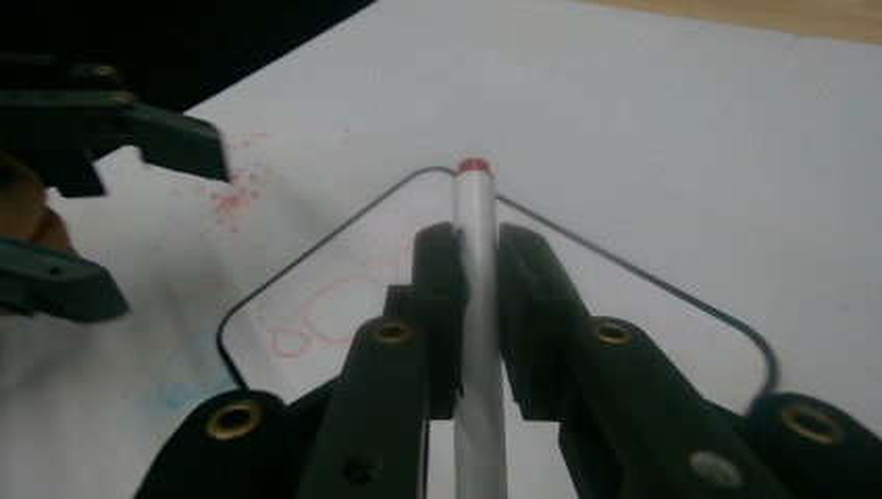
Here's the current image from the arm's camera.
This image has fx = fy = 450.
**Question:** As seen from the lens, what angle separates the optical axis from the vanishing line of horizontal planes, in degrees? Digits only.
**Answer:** 47

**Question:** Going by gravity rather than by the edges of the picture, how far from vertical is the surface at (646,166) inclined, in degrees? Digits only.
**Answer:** 90

